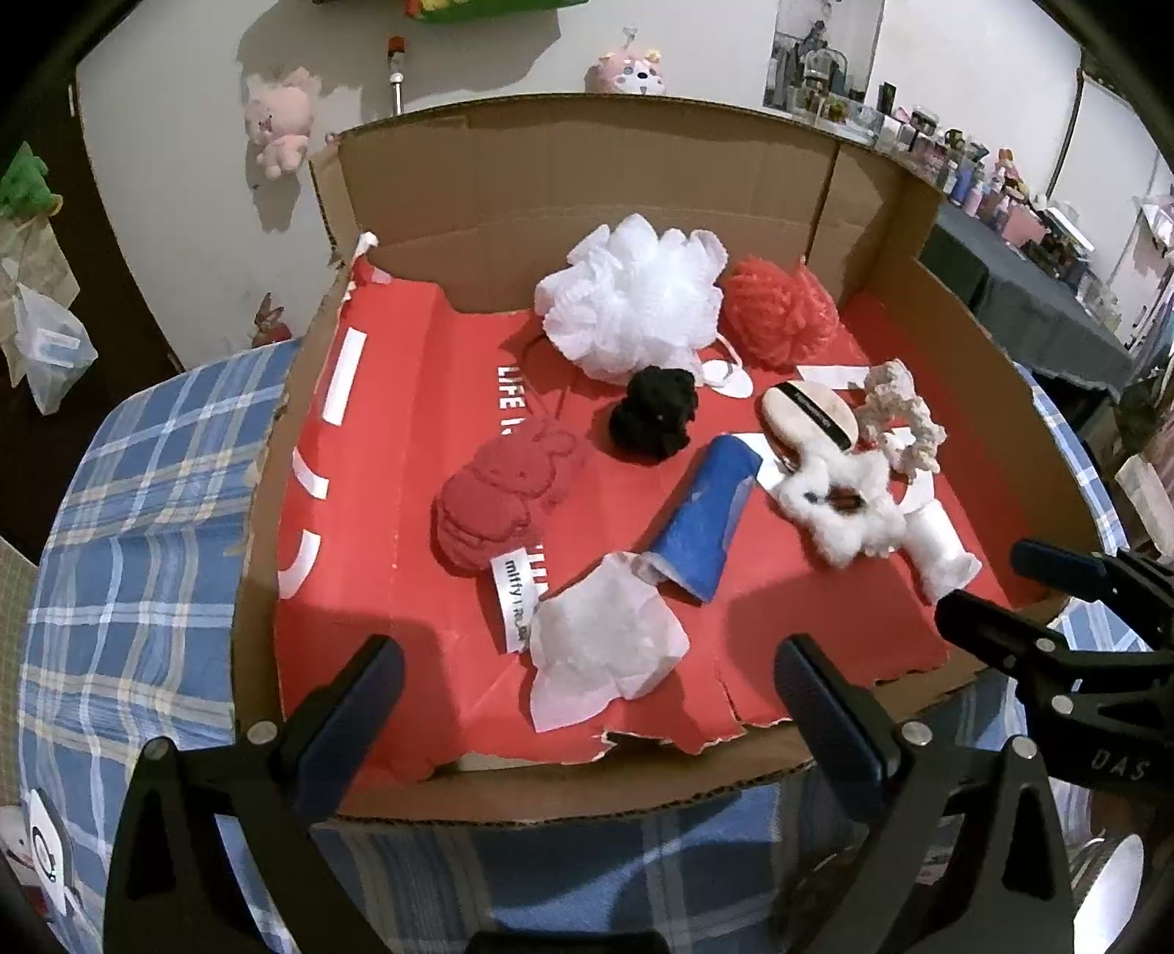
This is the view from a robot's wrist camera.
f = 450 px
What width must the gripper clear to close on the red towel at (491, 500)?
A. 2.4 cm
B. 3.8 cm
B. 3.8 cm
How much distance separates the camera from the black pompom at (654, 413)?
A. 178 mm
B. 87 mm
A. 178 mm
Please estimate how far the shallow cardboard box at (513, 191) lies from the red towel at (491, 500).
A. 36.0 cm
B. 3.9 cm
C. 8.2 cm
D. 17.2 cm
D. 17.2 cm
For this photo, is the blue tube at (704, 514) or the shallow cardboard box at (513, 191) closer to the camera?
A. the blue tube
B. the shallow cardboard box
A. the blue tube
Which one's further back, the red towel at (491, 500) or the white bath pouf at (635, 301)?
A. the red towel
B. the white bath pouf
B. the white bath pouf
